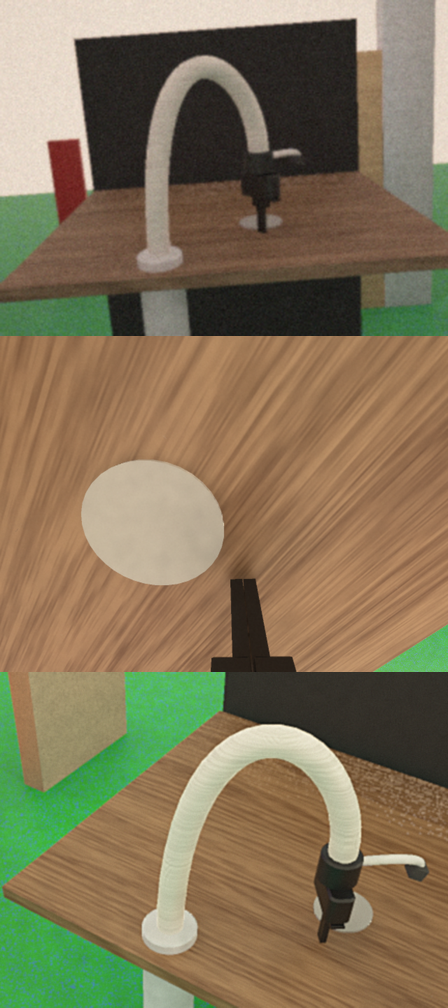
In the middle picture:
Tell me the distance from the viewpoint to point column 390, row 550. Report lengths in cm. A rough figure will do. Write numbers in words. Sixteen centimetres.
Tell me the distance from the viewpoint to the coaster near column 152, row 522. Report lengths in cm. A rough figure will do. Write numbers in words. Fifteen centimetres.
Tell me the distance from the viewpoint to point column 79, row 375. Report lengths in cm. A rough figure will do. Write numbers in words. Twelve centimetres.
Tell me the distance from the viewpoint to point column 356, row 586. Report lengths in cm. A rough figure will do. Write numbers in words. Seventeen centimetres.
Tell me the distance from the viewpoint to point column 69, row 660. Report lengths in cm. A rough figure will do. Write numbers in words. Twenty-one centimetres.
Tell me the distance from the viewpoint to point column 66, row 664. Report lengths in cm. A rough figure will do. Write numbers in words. Twenty-two centimetres.
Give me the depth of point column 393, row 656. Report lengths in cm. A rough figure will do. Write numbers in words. Twenty-one centimetres.
